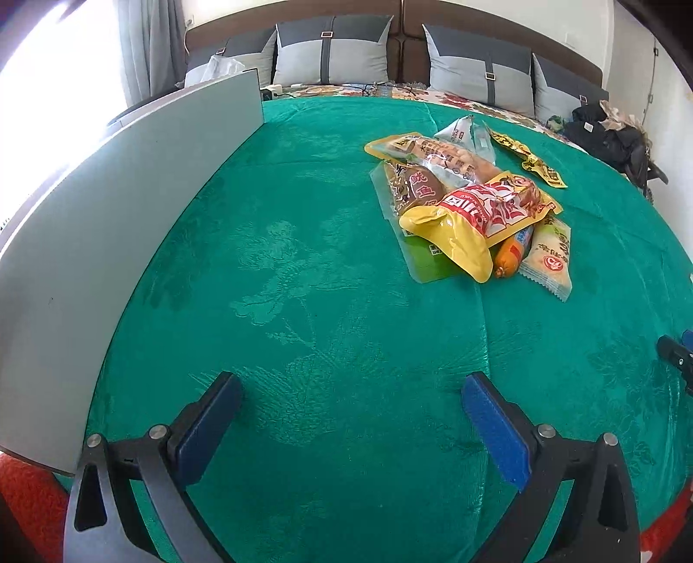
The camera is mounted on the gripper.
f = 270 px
farther of the surface at column 297, row 314 and the surface at column 247, row 163:
surface at column 247, row 163
depth reading for the surface at column 274, row 307 (cm):
13.9
the surface at column 495, row 330 distance from lens (cm):
12.9
shallower of the surface at column 173, row 189 and the surface at column 398, row 97:
surface at column 173, row 189
depth of the surface at column 208, row 106 (cm):
19.5
range the surface at column 247, row 163 to the surface at column 208, row 106 (cm):
8.5
